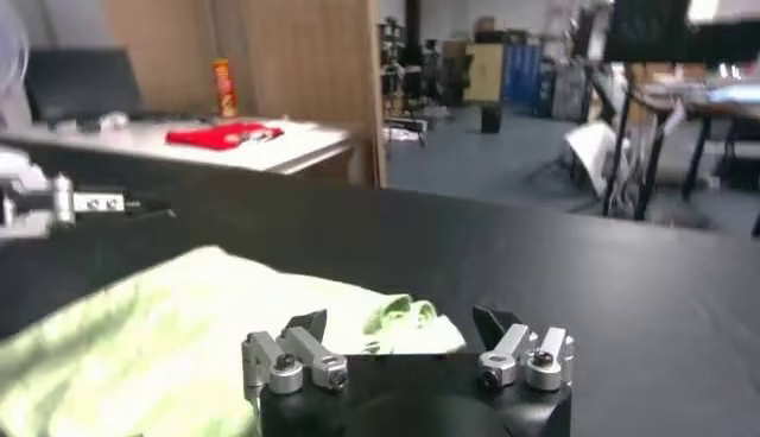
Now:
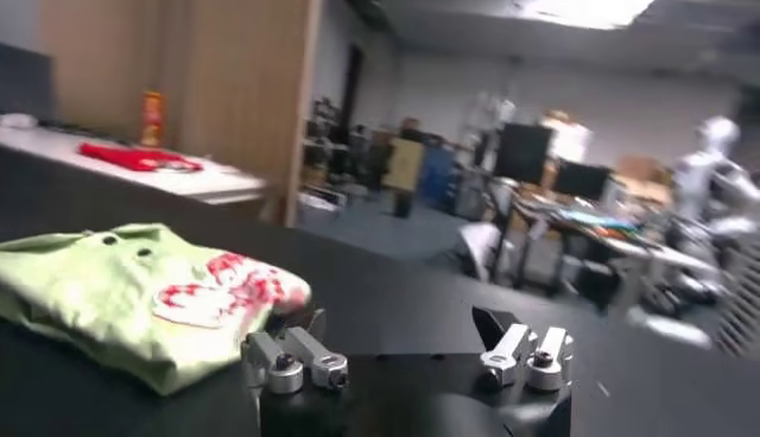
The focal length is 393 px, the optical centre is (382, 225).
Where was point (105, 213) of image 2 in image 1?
[201, 204]
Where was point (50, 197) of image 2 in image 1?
[152, 200]
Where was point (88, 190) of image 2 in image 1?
[183, 183]
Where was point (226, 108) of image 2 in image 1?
[288, 56]
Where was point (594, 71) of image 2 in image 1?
out of view
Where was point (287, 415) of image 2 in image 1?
on the gripper
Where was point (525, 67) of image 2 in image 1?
out of view
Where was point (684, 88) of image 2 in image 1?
out of view
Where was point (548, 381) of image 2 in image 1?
on the gripper
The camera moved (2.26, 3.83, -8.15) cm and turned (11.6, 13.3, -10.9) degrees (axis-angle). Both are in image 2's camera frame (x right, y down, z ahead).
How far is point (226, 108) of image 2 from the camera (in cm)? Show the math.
Match in image 1: (288, 56)
Lens distortion: small
Without the rotation = (288, 56) rotated by (-11.6, -13.3, 10.9) degrees = (223, 112)
Disparity in y = 112 - 108 = 4 px, too small to triangulate
Depth by eye ~ 167.6 cm
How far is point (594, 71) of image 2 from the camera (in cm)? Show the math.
Match in image 1: out of view, so can't triangulate
Depth by eye ~ 656.6 cm
